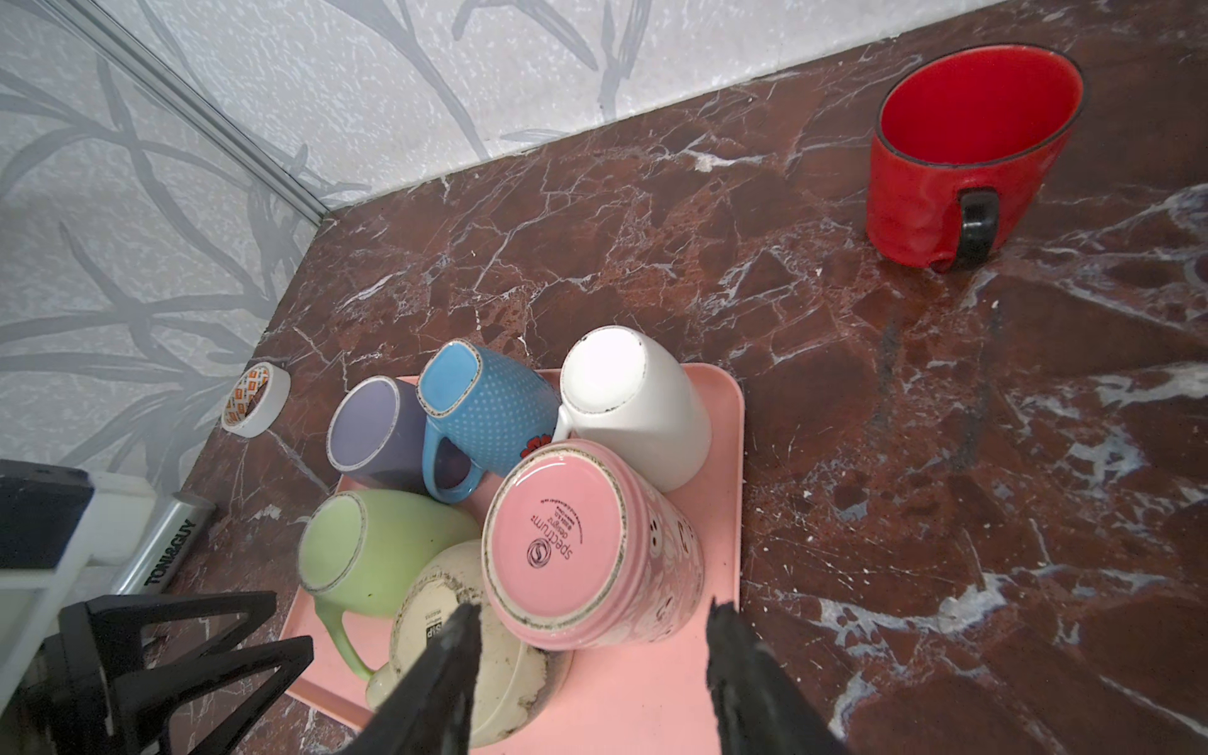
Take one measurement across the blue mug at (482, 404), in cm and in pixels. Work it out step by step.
Physical span: about 9.2 cm
Edge pixels: (423, 450), (529, 368)
Span in pixels = sqrt((529 - 423)^2 + (450 - 368)^2) = 134 px
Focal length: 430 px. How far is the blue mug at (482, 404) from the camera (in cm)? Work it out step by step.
Depth = focal length * physical span / span in pixels = 430 * 9.2 / 134 = 29.5 cm
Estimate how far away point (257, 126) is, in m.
0.668
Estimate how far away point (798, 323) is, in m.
0.310
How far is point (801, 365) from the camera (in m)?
0.297
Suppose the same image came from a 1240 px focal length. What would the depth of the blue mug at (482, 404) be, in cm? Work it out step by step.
Depth = focal length * physical span / span in pixels = 1240 * 9.2 / 134 = 85.1 cm
